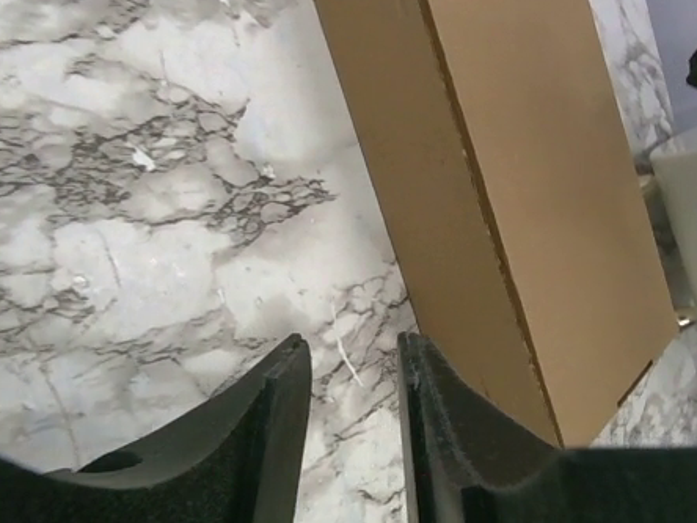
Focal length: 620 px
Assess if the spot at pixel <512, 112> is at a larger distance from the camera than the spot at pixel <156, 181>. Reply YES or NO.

YES

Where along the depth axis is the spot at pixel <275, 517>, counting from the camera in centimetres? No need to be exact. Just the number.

10

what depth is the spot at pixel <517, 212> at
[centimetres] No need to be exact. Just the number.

28

